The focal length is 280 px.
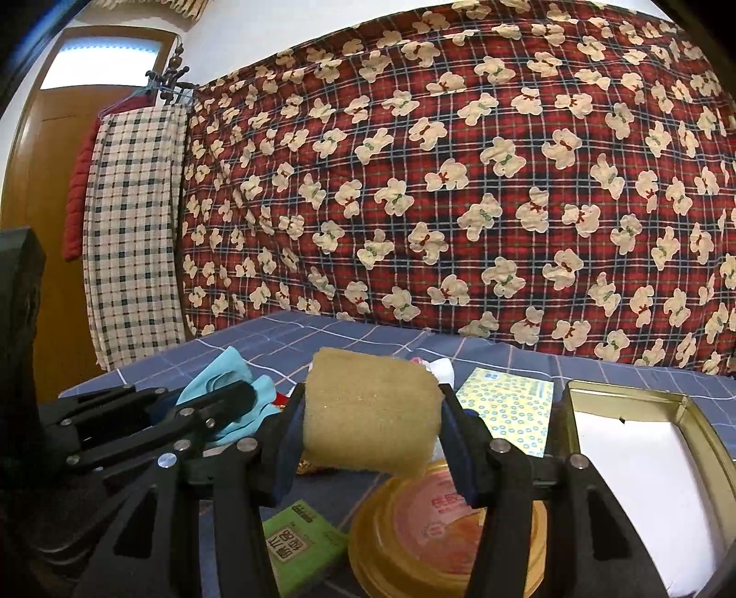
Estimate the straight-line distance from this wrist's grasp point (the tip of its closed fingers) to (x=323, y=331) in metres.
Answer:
0.431

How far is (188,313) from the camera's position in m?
0.849

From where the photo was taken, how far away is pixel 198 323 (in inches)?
33.60

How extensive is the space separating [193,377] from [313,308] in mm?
371

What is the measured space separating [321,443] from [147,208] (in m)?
1.043

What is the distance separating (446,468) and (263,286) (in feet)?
2.330

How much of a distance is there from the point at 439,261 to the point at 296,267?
1.118 feet

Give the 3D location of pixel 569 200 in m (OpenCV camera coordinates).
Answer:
(0.326, -0.192, 0.353)

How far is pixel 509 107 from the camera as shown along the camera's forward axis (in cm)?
34.5

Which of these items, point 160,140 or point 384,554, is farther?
point 160,140

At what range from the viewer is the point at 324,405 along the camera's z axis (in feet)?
0.331

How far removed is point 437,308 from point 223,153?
0.740 meters

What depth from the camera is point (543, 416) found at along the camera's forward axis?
19.2cm

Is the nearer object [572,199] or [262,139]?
[572,199]

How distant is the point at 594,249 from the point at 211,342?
70.7 cm

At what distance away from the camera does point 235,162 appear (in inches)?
25.14

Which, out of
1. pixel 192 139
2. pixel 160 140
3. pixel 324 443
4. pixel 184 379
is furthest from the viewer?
pixel 192 139

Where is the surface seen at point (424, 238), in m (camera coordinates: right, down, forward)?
(0.094, -0.137, 0.479)

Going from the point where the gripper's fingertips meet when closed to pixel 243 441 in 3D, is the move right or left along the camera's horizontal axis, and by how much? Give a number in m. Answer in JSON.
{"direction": "left", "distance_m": 0.041}

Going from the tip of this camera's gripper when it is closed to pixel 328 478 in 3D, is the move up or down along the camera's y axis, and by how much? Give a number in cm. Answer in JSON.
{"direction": "down", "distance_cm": 9.6}

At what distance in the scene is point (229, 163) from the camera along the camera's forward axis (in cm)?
64.2

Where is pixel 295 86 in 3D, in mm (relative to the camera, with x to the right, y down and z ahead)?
(-187, -568, 505)

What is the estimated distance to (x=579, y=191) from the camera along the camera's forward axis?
339mm

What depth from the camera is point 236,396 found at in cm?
13.5

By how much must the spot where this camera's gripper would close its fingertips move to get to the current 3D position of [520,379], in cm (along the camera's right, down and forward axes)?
(14.9, 2.7, 12.4)

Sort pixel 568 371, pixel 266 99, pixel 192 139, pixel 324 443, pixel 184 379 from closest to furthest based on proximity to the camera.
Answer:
pixel 324 443 < pixel 184 379 < pixel 568 371 < pixel 266 99 < pixel 192 139

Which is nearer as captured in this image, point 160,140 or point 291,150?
point 291,150
